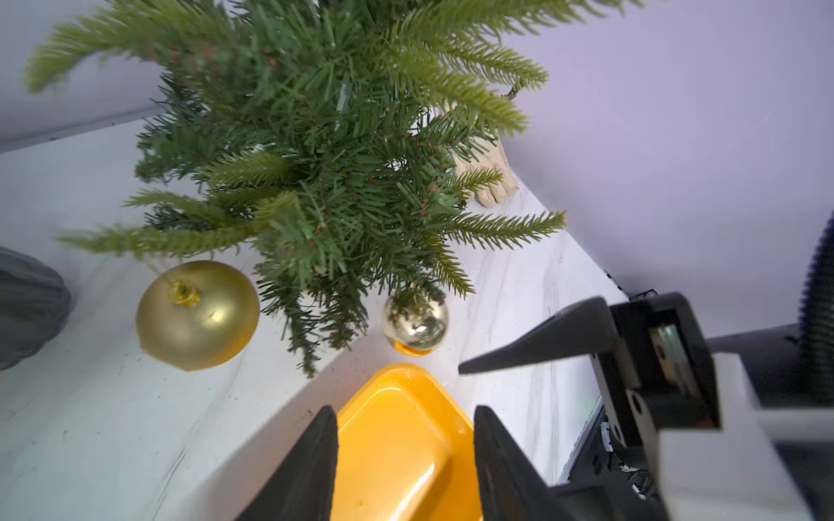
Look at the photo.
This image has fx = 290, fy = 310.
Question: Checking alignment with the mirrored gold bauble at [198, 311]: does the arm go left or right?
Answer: Left.

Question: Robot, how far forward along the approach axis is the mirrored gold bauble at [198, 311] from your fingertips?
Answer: 5.8 cm.

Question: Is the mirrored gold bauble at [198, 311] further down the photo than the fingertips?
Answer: No.

